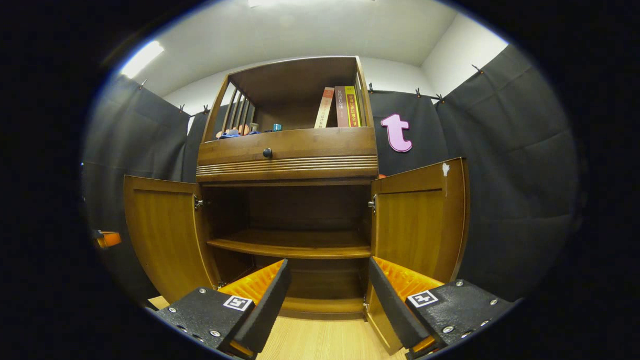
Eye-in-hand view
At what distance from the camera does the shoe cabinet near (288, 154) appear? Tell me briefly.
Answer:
That's 16.9 inches.
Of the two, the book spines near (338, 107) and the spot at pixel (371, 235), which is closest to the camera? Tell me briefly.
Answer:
the spot at pixel (371, 235)
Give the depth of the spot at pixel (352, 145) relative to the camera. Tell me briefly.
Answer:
The depth is 16.6 inches.
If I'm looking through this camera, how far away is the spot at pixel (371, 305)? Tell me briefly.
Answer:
I'd estimate 15.2 inches.
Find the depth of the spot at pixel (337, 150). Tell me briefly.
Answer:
Roughly 16.6 inches.
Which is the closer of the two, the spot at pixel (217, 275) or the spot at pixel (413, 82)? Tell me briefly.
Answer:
The spot at pixel (217, 275) is closer to the camera.
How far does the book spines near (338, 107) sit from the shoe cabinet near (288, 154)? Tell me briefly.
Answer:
I'd say 13.8 inches.
